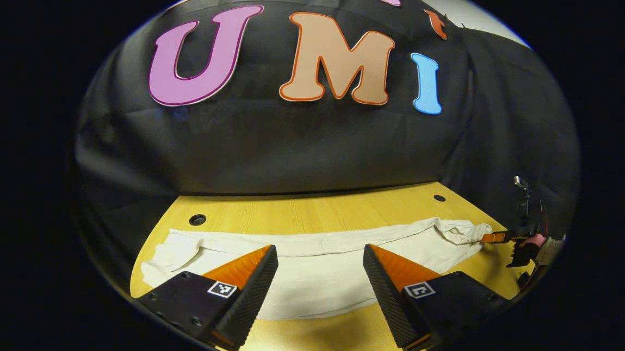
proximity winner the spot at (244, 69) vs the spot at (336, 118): spot at (244, 69)
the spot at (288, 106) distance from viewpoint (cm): 37
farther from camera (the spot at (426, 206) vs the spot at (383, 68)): spot at (426, 206)
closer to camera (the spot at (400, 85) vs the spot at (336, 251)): spot at (336, 251)
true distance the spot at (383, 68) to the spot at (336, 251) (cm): 52
